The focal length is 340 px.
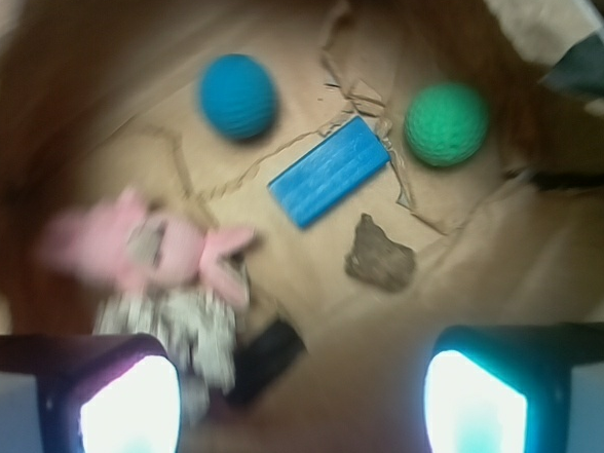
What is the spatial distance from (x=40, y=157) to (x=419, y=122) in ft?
0.662

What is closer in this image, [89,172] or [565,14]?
[565,14]

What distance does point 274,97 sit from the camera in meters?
0.172

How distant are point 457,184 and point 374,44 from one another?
0.093 metres

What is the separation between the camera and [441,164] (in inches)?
6.92

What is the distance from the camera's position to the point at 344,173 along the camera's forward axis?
181 millimetres

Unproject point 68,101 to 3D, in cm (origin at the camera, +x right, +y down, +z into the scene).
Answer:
(-12.5, -6.7, 17.1)

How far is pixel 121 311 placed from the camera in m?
0.149

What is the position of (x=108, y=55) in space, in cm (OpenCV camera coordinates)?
(-10.3, -9.1, 17.3)

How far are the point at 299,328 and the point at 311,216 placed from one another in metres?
0.063

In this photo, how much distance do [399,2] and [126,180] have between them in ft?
0.607

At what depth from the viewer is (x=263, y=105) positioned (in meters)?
0.166

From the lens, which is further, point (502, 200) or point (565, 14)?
point (502, 200)

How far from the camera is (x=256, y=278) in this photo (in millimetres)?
189

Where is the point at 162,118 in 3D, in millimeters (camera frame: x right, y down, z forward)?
(-79, -62, 190)

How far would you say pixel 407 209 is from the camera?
0.193 m

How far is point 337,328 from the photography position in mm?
187

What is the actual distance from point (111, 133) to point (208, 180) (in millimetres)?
62

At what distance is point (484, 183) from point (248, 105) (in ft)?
0.444

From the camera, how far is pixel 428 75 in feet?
0.630
